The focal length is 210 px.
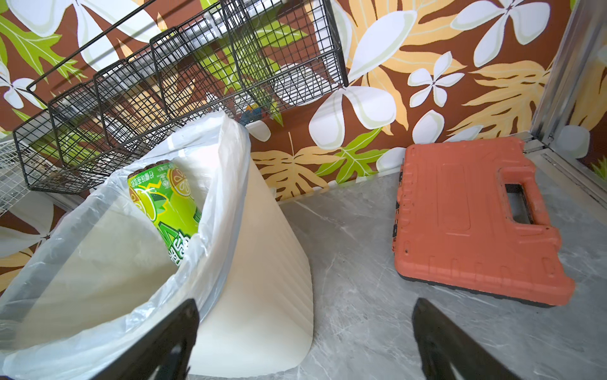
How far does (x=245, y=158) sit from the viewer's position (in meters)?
0.22

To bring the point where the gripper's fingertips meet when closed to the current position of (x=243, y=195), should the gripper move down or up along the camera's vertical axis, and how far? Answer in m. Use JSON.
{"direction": "up", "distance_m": 0.045}

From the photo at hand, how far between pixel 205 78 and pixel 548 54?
0.62 m

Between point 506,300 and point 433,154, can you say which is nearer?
point 506,300

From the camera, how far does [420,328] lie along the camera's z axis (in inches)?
3.44

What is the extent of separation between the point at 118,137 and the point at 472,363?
0.67 m

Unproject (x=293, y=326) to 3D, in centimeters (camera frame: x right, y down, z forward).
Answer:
(-1.2, 17.0, 28.3)

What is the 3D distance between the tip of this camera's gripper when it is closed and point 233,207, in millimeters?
106

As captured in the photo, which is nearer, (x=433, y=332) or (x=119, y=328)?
(x=433, y=332)

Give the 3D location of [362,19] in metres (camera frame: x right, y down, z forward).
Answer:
(0.098, -0.256, 0.344)

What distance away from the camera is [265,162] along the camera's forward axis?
54.4cm

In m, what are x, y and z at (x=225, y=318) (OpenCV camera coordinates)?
(-0.062, 0.098, 0.173)

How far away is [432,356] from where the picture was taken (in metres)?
0.08

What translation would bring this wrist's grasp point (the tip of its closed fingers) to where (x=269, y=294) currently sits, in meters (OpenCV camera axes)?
(-0.037, 0.058, 0.140)

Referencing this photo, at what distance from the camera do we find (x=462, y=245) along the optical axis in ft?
0.99

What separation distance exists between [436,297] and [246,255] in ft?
0.98

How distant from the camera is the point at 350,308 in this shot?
35.8 cm

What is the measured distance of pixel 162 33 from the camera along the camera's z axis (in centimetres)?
32.7

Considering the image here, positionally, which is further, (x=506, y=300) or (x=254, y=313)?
(x=506, y=300)

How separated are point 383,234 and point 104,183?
46.9cm

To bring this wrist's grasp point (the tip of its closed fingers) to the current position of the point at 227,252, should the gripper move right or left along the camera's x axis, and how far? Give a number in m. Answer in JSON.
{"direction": "left", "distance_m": 0.058}

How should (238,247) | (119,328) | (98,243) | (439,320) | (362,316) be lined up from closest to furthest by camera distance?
(439,320)
(119,328)
(238,247)
(98,243)
(362,316)

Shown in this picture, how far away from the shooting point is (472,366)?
0.06m

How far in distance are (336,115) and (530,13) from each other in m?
0.33

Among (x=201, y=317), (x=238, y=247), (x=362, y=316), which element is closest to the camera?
(x=201, y=317)

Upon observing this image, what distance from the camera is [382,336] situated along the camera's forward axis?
31.8 cm

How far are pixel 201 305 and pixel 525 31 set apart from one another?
580 mm
